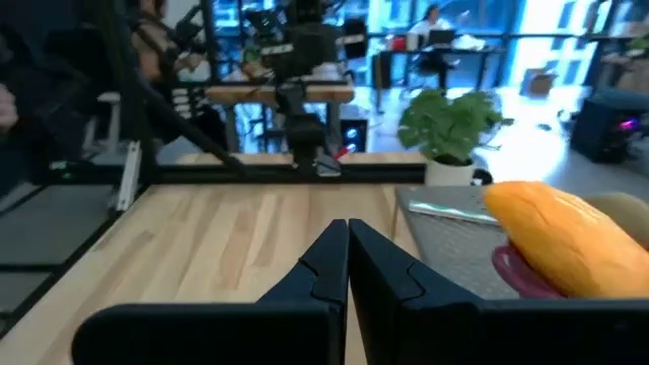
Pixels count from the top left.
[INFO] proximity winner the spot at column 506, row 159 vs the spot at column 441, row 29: the spot at column 506, row 159
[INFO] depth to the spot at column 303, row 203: 695 mm
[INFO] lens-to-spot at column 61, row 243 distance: 568 mm
